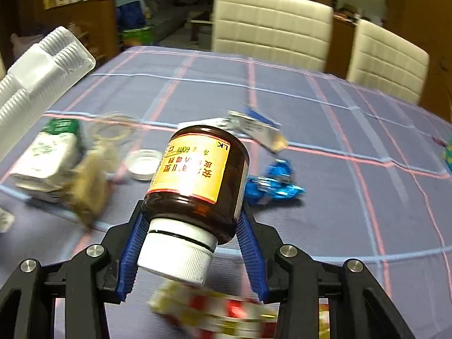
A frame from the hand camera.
**Question:** Of the two, the blue foil wrapper and the brown medicine bottle, which one is farther back?
**Answer:** The blue foil wrapper, by depth.

**Question:** The brown medicine bottle seen at column 193, row 200 is how far from the blue foil wrapper seen at column 274, row 185?
**Answer:** Estimated: 155 millimeters.

**Question:** What's the actual width across the brown medicine bottle?
**Answer:** roughly 40 millimeters

